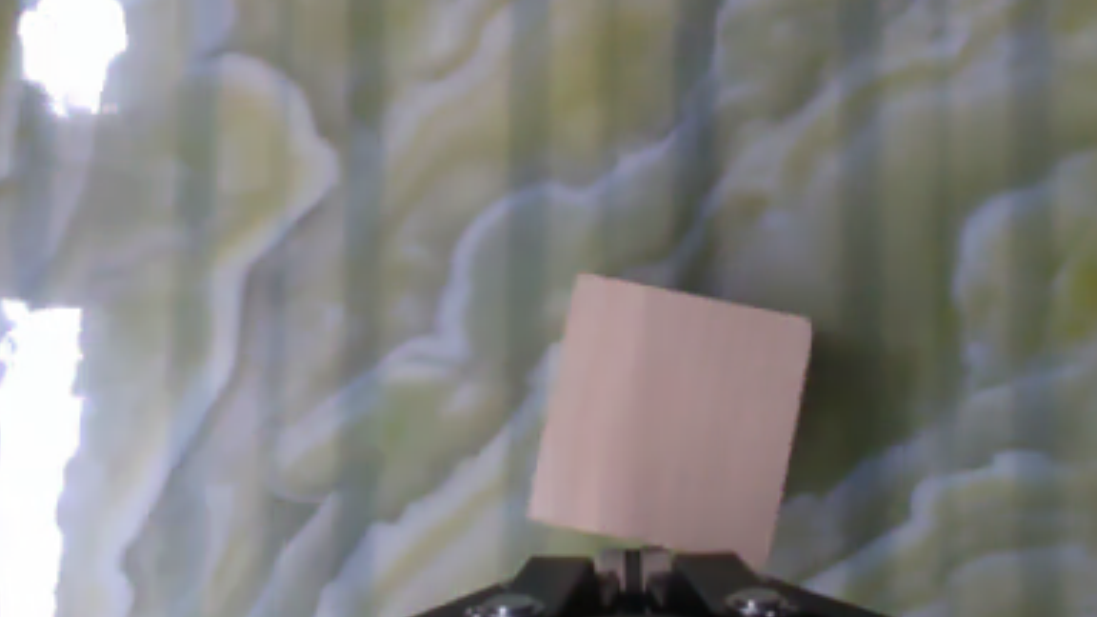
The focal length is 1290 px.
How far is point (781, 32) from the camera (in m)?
0.310
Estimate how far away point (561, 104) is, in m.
0.310
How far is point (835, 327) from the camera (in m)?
0.304
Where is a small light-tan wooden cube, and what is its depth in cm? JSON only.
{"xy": [681, 369], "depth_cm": 25.3}
